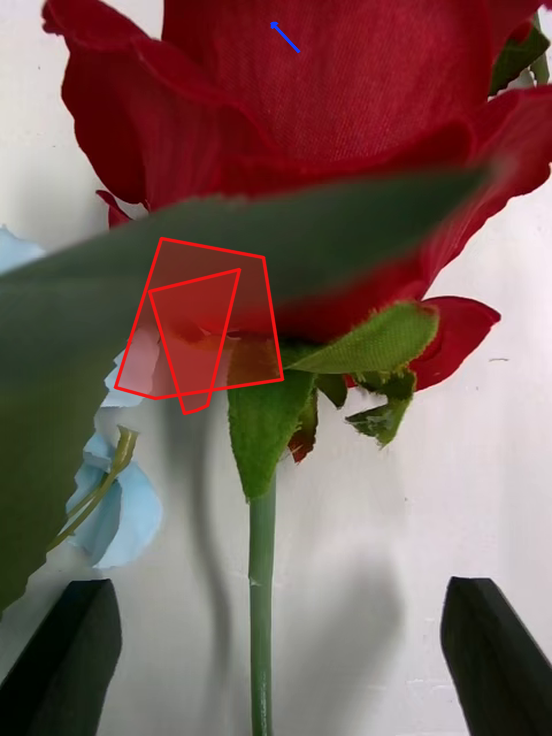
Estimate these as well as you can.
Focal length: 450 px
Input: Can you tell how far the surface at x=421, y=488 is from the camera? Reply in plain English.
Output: 12.3 centimeters, roughly.
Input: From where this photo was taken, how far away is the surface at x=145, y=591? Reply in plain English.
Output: About 10.6 centimeters from the camera.
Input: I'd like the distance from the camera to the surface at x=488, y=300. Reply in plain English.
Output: Depth: 13.4 centimeters.
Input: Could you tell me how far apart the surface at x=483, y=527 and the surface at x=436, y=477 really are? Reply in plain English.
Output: About 2.0 centimeters apart.
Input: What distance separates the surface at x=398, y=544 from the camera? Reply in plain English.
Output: The depth is 11.9 centimeters.
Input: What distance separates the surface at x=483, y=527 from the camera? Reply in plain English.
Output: Looks like 12.5 centimeters.
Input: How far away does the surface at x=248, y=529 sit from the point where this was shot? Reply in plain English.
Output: Looks like 11.2 centimeters.
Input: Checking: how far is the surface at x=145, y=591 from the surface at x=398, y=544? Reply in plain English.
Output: Close to 6.5 centimeters.
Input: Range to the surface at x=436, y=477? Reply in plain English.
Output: Depth: 12.4 centimeters.
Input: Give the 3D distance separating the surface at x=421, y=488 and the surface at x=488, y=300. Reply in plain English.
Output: About 5.9 centimeters apart.
